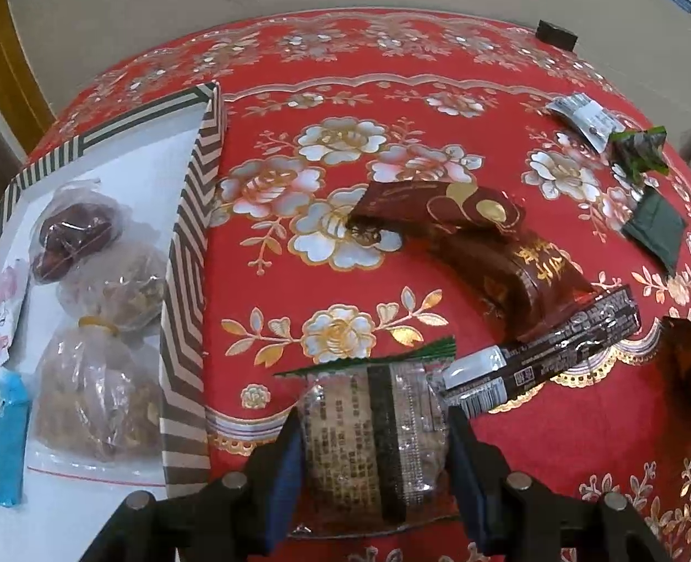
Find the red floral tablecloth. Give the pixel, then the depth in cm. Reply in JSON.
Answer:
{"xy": [380, 114], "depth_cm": 22.6}

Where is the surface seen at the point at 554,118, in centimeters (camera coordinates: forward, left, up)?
(24.2, -18.4, 15.8)

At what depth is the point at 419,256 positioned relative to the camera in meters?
0.160

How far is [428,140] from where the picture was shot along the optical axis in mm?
209

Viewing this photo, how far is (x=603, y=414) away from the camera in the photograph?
11.5cm

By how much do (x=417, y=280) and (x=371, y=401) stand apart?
70 millimetres

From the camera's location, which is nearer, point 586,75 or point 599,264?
point 599,264

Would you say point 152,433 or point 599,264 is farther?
point 599,264

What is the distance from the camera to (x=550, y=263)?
0.124 m

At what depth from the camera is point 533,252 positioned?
12.6 centimetres

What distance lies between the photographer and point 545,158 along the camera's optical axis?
8.12 inches

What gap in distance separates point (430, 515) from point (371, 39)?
1.415 feet

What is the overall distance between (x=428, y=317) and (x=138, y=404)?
0.403 feet

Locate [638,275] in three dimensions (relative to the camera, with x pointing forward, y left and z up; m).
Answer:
(0.155, -0.183, 0.011)

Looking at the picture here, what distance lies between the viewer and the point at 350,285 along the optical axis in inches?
6.00

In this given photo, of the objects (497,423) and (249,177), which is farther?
(249,177)

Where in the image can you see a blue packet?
[0, 445]

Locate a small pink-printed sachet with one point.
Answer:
(3, 318)

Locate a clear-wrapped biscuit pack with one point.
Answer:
(375, 445)

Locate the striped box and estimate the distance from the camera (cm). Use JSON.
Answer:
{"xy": [185, 280], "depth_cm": 12.5}

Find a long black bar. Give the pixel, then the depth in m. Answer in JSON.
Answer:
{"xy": [545, 357], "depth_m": 0.122}

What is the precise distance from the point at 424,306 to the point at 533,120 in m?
0.215

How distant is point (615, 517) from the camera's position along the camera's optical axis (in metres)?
0.043
